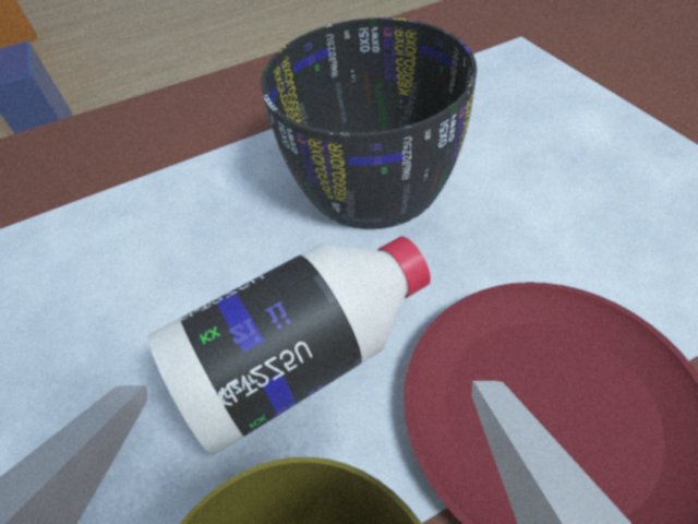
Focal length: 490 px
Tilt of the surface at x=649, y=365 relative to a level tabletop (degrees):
26 degrees
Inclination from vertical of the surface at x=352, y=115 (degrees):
16 degrees
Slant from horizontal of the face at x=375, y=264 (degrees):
36 degrees
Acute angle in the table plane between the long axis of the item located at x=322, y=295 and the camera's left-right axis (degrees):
32 degrees
